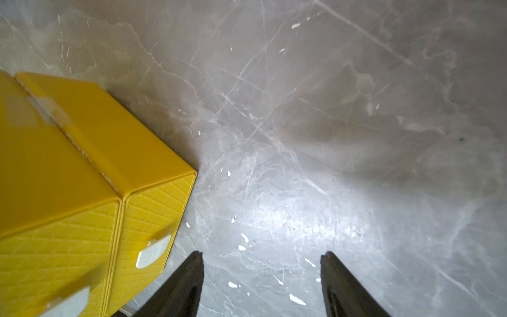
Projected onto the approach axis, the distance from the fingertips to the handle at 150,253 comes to 7.0 centimetres.
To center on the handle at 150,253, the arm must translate left.
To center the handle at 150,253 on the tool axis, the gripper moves 12.1 centimetres to the left and 8.8 centimetres down.
